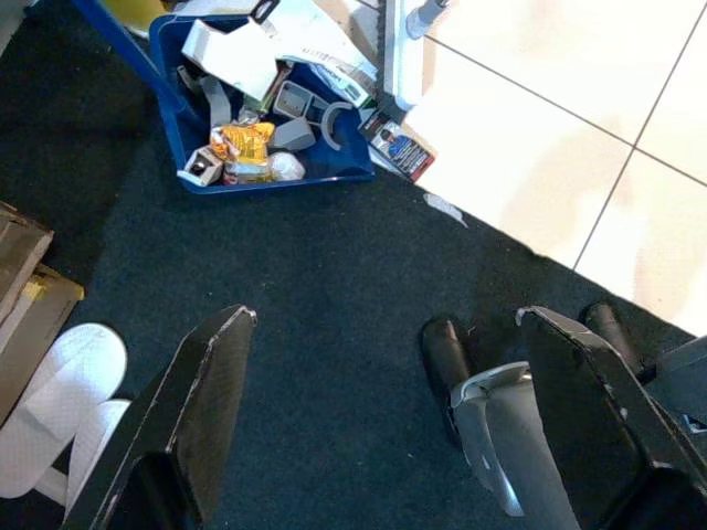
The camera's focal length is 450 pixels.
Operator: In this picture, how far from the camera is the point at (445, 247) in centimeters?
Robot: approximately 68.9 cm
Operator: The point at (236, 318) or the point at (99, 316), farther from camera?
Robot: the point at (99, 316)
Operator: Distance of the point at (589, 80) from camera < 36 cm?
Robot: no
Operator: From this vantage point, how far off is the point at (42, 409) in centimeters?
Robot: approximately 61.6 cm
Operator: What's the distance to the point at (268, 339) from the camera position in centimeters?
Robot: approximately 65.8 cm
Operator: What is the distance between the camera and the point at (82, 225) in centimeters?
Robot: approximately 66.5 cm
